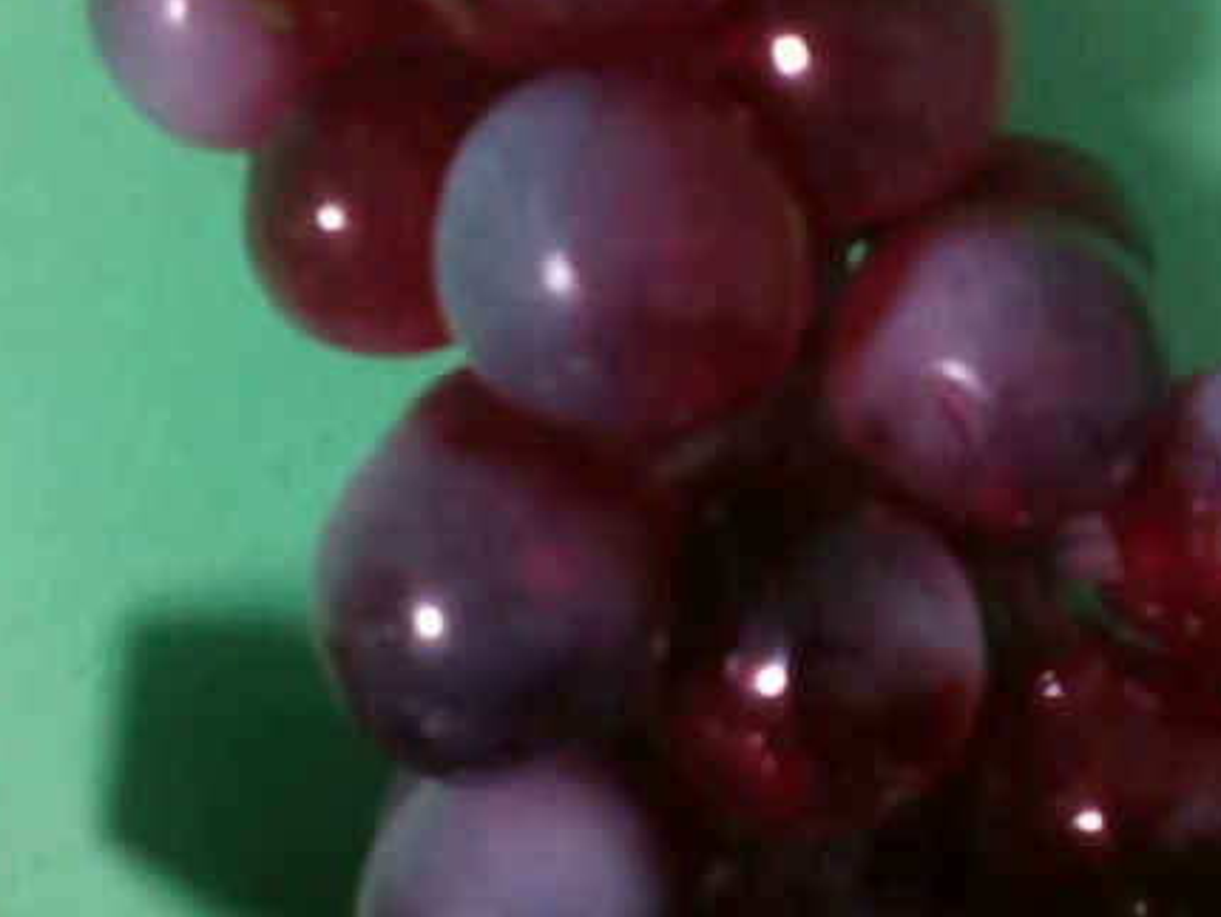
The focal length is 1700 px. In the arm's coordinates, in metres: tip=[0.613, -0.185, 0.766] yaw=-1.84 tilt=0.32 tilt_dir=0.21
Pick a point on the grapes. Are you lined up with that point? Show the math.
Grapes: at (643, 299)
Going straight down, the gripper lands at: (616, 779)
Gap right in the picture ≈ 0.005 m
Gap up in the picture ≈ 0.038 m
Picture right, in the arm's axes = (cos(yaw), sin(yaw)) = (cos(-1.84), sin(-1.84)) = (-0.266, -0.964)
Picture up, in the arm's axes = (-sin(yaw), cos(yaw)) = (0.964, -0.266)
Move = gap right × picture right + gap up × picture up = 0.005 × (-0.266, -0.964) + 0.038 × (0.964, -0.266) = (0.035, -0.015) m
New position = tip + move = (0.613, -0.185) + (0.035, -0.015) = (0.648, -0.200) m
Distance to move = √(0.035² + (-0.015)²) = 0.038 m
Lined up (within 0.02 m)? 0.038 ≥ 0.02, so no
